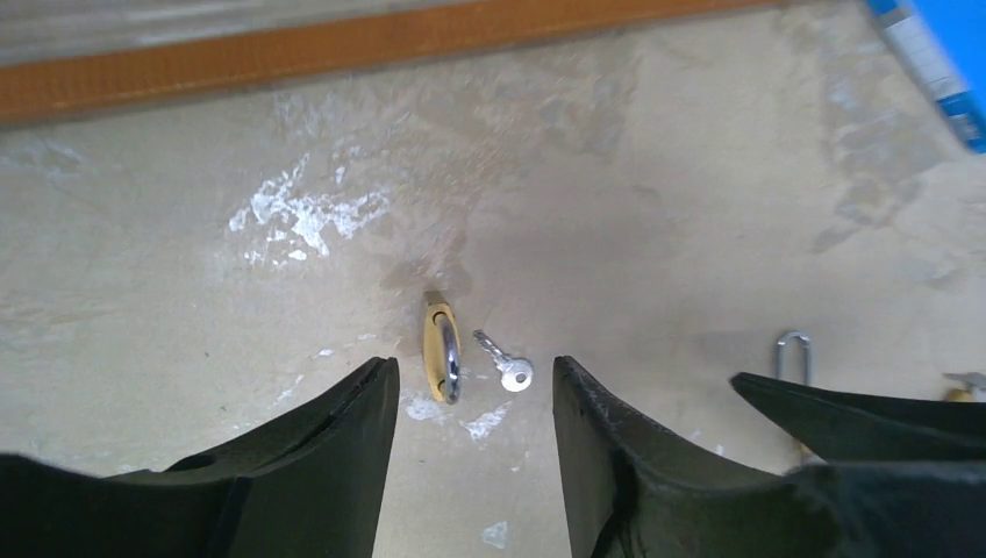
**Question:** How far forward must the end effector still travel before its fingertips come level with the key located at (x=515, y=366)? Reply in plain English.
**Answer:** 7.6 centimetres in the pointing direction.

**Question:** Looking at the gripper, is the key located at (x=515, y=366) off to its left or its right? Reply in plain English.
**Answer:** It's right for the key located at (x=515, y=366).

